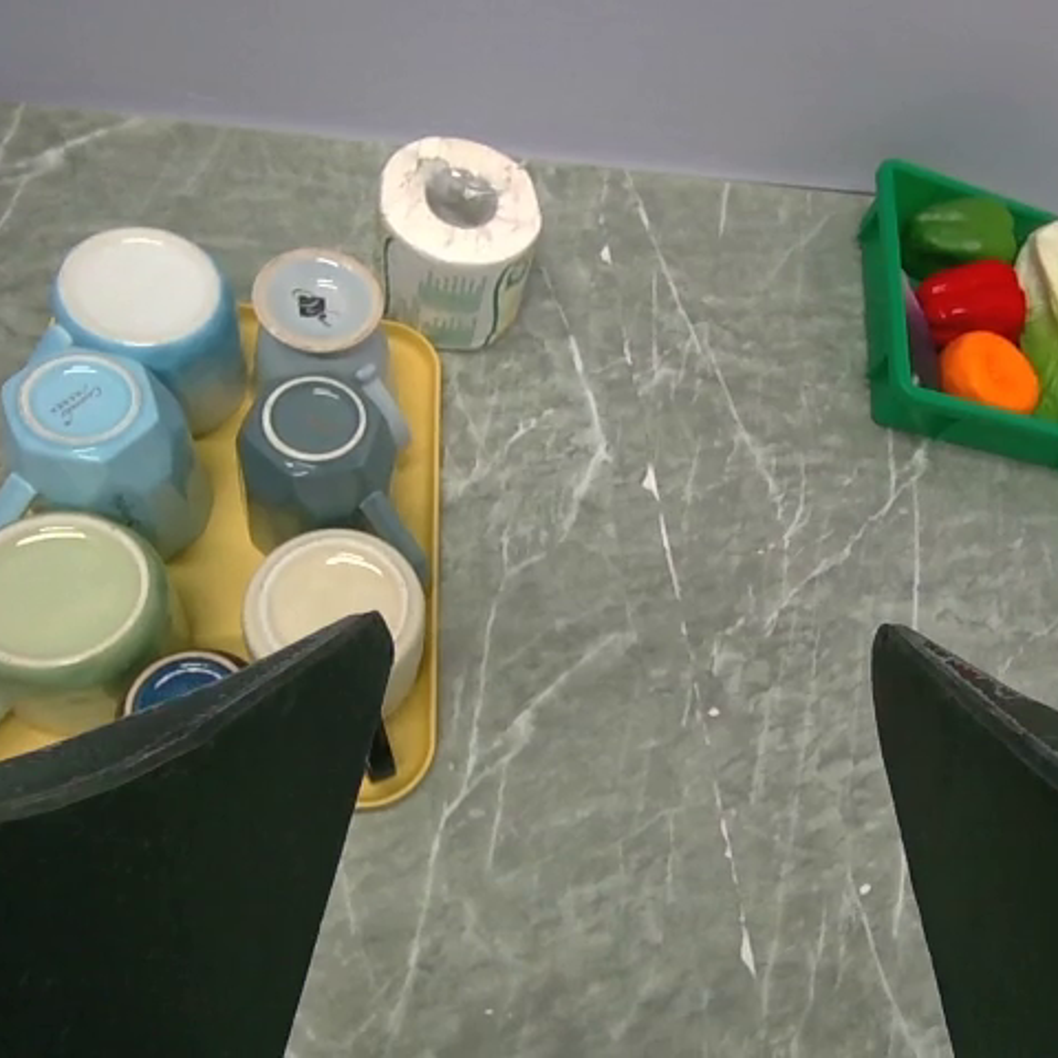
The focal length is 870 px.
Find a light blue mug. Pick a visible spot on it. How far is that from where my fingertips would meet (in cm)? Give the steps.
Where the fingertips would meet: at (626, 637), depth ≈ 14.9 cm
Light blue mug: at (98, 441), depth ≈ 38.0 cm
Ahead = object depth - fingertip depth = 38.0 - 14.9 = 23.1 cm
Right of the fingertips ≈ -24.4 cm
Down from the fingertips ≈ -5.9 cm
Distance = sqrt(ahead^2 + right^2 + down^2) = sqrt(23.1^2 + (-24.4)^2 + (-5.9)^2) = 34.1 cm
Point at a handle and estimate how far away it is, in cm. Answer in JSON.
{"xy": [382, 519], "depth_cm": 44.3}
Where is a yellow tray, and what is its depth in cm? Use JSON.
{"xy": [214, 567], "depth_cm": 48.0}
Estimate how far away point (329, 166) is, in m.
0.616
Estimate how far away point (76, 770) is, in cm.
8.0
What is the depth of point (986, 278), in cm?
69.6
